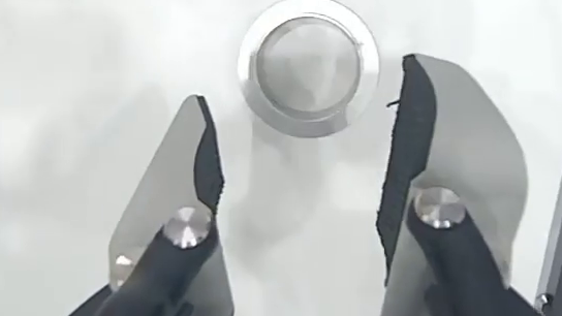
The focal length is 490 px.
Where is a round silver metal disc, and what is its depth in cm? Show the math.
Location: (309, 63)
Endpoints: (258, 116), (357, 17)
Size in the image = sqrt((357 - 258)^2 + (116 - 17)^2) = 140 px
Physical size: about 4.8 cm
Depth = focal length * physical size / size in the image = 490 * 4.8 / 140 = 16.8 cm
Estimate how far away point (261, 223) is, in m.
0.19
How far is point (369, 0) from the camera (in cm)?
17.3
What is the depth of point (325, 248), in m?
0.19
